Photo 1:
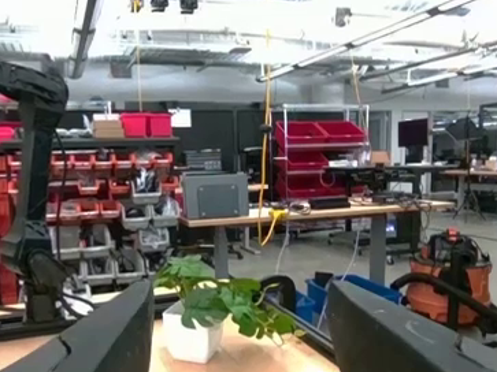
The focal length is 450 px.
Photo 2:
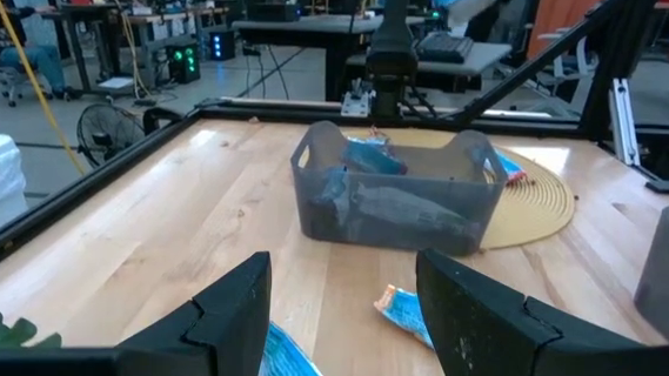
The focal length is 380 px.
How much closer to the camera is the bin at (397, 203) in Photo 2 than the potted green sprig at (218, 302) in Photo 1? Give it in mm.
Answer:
179 mm.
